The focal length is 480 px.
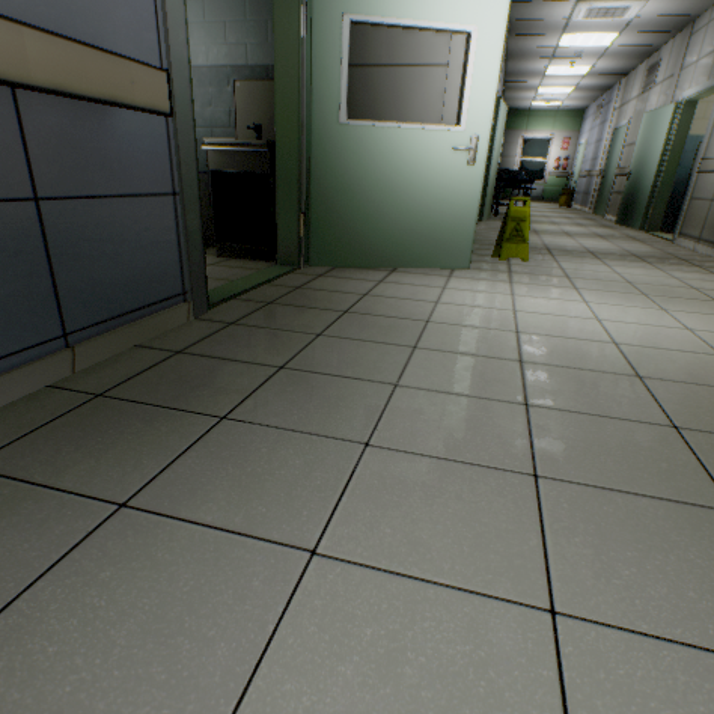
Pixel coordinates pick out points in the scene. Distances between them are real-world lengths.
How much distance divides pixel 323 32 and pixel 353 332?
7.89ft

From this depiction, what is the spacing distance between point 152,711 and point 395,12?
4.26 metres

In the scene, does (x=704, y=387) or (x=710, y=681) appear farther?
(x=704, y=387)

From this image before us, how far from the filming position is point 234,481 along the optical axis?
127 centimetres

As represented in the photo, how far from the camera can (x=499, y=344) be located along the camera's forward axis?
2524 mm

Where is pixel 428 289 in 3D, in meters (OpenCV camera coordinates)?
(0.53, -0.48, 3.68)

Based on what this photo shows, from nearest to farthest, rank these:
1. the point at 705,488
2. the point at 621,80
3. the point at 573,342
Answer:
the point at 705,488 < the point at 573,342 < the point at 621,80

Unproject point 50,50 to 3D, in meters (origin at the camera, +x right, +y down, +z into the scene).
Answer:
(-1.00, -0.99, 1.63)

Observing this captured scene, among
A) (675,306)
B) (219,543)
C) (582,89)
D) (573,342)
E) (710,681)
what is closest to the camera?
(710,681)

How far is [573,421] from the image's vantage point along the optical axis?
1.73 m

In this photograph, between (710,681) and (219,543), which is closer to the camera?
(710,681)

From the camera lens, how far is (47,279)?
175cm

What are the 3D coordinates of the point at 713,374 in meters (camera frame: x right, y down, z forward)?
(1.63, 0.09, 2.26)

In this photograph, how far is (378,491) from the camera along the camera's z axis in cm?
126

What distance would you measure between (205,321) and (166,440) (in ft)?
4.26

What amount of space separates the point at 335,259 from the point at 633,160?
341 inches

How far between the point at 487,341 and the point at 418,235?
194 centimetres

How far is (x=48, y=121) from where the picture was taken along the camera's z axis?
1712 mm

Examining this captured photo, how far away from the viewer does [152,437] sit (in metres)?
1.46

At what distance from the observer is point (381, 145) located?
13.0 feet

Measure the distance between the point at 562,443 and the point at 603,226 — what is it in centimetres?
998

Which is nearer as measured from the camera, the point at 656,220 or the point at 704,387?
the point at 704,387

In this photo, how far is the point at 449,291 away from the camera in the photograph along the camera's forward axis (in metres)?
3.67
